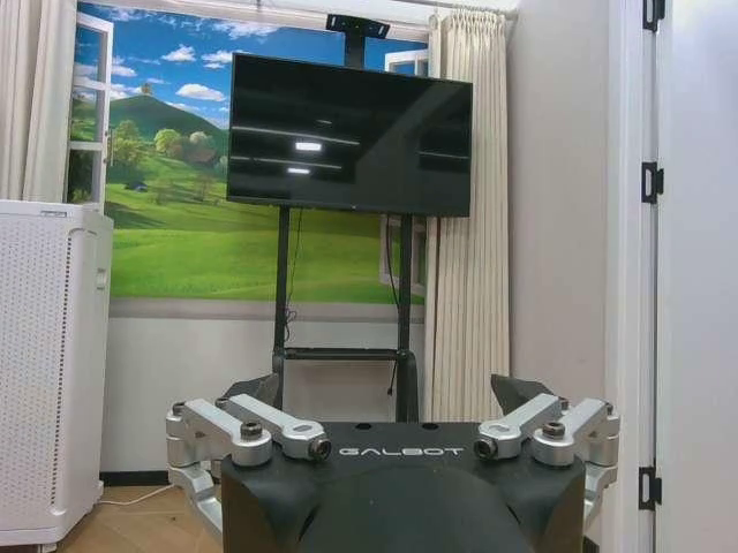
Guess how far the spot at (73, 322) is from the lens.
The depth is 1.35 m.
Which is farther from the spot the photo was taken from, the spot at (62, 427) or the television at (348, 136)?
The television at (348, 136) is further away.
What's the camera's distance to the spot at (227, 66)?
That's 1.94 m.
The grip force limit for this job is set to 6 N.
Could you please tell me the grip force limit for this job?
The grip force limit for this job is 6 N.
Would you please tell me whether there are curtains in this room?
Yes, there are cream-coloured curtains in the room.
what depth is the spot at (427, 142) at
The camera is 1.81 m from the spot at (427, 142).
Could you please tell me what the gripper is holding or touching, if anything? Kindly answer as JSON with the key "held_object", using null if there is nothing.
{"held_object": null}
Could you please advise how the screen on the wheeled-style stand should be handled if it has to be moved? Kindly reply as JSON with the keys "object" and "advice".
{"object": "screen on a stand", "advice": "Please unplug any cables first, then move it slowly by the stand's frame, keeping it upright and avoiding pressure on the screen."}
